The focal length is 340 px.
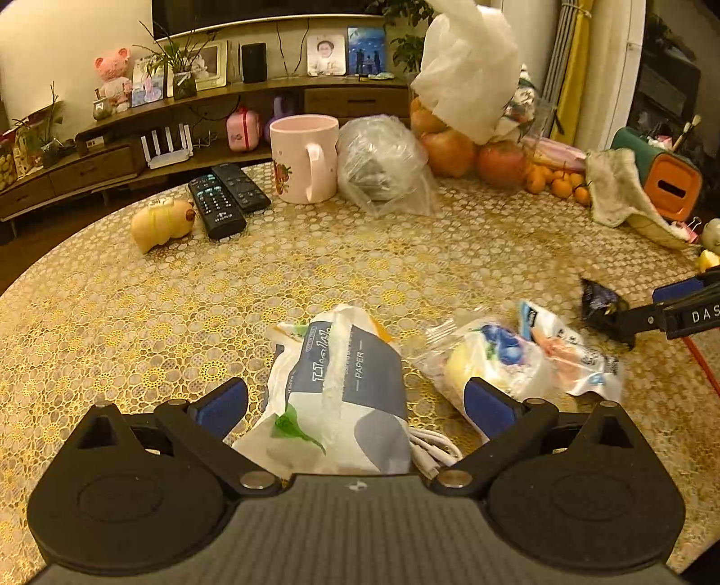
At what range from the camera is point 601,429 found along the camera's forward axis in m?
0.069

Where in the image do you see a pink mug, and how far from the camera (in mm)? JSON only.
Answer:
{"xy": [306, 158], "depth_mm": 344}

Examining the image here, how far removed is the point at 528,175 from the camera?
44.9 centimetres

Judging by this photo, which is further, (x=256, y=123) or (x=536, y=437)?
(x=256, y=123)

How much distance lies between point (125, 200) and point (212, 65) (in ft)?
2.709

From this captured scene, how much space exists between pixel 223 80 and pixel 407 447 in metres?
1.816

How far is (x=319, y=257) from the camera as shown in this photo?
1.040 feet

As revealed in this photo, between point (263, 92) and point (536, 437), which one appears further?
point (263, 92)

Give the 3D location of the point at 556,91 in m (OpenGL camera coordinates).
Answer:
(0.934, 0.978, -1.147)

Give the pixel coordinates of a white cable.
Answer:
[432,450]

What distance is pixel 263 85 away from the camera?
4.161 feet

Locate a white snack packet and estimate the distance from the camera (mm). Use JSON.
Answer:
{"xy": [563, 356], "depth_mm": 214}

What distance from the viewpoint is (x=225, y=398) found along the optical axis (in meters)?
0.108

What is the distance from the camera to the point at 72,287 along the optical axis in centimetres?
27.8

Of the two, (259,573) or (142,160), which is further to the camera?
(142,160)

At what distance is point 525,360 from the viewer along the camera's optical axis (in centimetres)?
17.6

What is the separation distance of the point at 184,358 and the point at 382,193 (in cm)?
26.5

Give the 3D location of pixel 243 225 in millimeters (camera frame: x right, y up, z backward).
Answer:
(-124, 80, -345)

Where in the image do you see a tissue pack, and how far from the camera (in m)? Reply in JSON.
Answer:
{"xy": [342, 387], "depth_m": 0.156}

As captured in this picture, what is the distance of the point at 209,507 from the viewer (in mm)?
48

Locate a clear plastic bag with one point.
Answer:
(383, 167)

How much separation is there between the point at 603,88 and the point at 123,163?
233.8 cm
